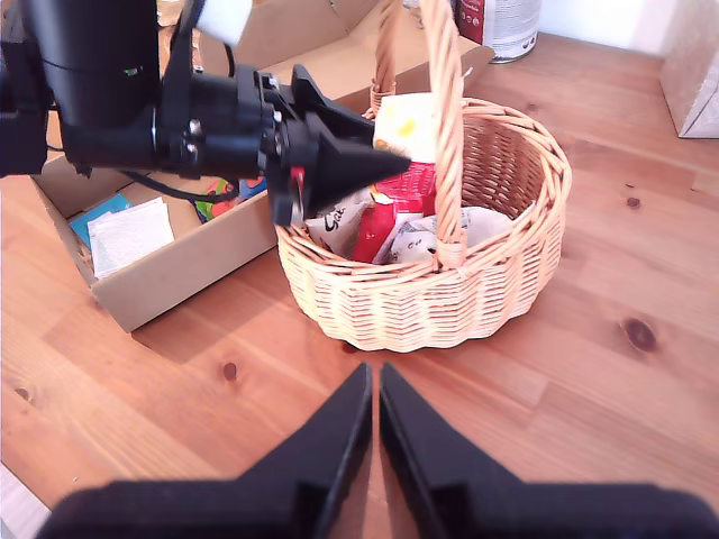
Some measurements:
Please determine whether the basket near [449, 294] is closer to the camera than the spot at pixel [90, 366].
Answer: Yep.
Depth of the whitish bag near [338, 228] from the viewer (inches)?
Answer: Approx. 14.6 in.
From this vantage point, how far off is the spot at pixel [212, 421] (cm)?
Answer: Approx. 39.7 cm.
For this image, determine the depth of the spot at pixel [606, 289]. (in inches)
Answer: Approx. 17.1 in.
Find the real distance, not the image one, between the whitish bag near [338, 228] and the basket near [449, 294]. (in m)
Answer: Approx. 0.098 m.
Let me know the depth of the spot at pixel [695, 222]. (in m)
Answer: Approx. 0.467 m.
